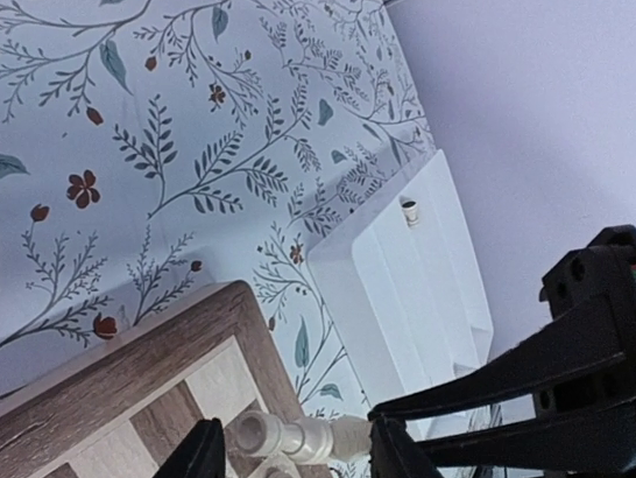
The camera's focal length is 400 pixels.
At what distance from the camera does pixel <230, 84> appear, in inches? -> About 9.2 inches from the camera.
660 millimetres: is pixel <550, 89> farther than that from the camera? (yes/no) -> no
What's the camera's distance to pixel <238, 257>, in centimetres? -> 21.8 centimetres or so.
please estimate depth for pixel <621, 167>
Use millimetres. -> Its depth is about 453 millimetres.
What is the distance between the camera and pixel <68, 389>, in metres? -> It's 0.110 metres away.
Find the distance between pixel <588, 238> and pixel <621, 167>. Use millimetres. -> Approximately 117 millimetres.
